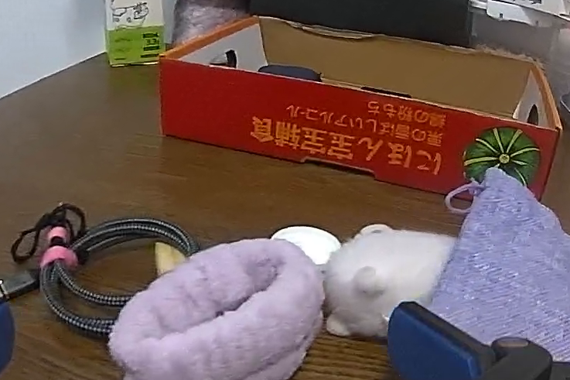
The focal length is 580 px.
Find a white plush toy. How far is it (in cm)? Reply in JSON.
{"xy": [383, 269], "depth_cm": 24.9}
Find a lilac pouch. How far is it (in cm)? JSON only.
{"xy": [517, 276], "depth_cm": 21.7}
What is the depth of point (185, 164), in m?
0.454
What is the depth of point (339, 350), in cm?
26.5
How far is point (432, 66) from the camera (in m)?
0.580
